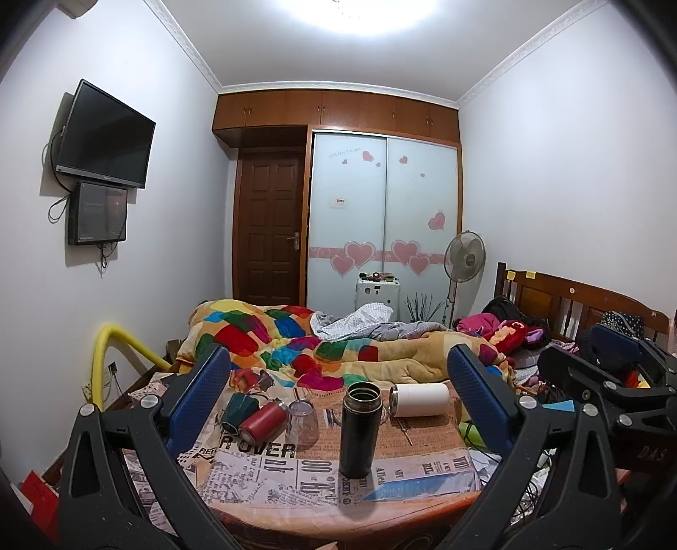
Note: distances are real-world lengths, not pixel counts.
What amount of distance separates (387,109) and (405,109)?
0.646ft

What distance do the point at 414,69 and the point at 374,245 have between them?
5.710 ft

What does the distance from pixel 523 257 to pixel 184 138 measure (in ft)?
9.011

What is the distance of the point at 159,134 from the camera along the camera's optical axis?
1298mm

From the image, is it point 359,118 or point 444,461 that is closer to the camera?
point 444,461

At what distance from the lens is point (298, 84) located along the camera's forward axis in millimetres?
2075

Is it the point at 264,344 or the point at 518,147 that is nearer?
the point at 264,344

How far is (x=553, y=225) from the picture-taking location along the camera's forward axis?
44.77 inches

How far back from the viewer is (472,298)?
2.193 m

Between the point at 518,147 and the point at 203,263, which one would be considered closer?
the point at 518,147

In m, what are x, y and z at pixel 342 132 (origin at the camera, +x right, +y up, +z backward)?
(0.034, 1.368, -2.245)

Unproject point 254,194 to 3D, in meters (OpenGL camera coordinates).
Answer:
(-1.004, 0.964, -2.898)

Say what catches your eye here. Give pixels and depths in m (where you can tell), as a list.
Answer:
- green cup (240, 410): 0.486 m
- clear glass (301, 425)
- red cup (262, 424): 0.467 m
- table (423, 478): 0.365 m
- black flask (359, 427): 0.352 m

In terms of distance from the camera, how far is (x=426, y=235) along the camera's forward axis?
7.981 feet

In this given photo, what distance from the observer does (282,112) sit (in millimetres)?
2158

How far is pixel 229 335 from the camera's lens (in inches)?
37.32

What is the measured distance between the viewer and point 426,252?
8.052 ft

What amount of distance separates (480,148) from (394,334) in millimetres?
1963
